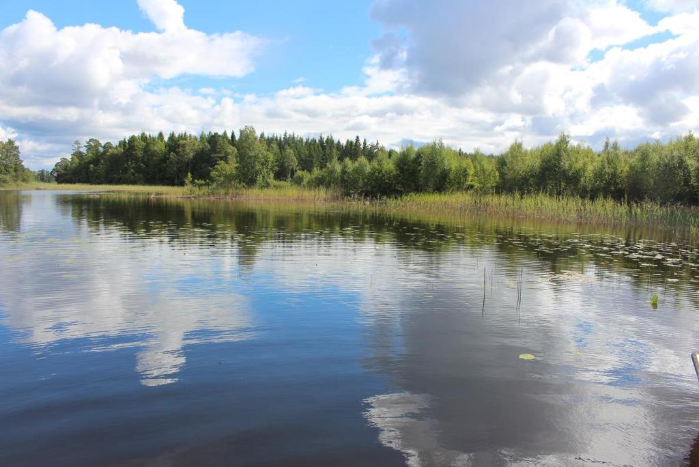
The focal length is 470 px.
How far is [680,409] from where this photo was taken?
6020 mm

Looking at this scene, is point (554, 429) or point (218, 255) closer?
point (554, 429)

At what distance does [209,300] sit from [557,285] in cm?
933

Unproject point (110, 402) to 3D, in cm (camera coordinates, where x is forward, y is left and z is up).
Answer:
(583, 293, -208)

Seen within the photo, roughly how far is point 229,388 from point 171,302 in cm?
482

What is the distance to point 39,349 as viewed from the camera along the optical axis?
7555 millimetres

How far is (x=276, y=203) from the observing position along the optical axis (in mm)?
63219

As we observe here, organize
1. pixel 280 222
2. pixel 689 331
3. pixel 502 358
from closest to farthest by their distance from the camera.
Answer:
1. pixel 502 358
2. pixel 689 331
3. pixel 280 222

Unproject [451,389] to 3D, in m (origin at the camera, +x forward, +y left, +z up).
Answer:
(6.41, -1.38, -2.11)

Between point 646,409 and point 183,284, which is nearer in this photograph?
point 646,409

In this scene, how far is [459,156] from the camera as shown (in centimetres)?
6831

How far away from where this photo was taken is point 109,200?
61312 millimetres

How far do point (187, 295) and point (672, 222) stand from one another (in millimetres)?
34654

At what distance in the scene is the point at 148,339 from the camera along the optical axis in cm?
809

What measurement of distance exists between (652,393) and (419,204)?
48.5 m

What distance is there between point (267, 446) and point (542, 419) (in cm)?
327

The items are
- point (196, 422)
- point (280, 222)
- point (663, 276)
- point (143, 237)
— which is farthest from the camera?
point (280, 222)

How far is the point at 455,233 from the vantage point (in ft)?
88.9

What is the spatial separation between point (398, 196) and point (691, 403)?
201 ft

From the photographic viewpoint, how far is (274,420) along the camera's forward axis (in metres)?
5.49

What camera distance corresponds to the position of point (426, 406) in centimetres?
591

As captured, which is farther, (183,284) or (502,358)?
(183,284)

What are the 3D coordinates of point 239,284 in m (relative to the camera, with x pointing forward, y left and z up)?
(12.47, 2.88, -1.34)
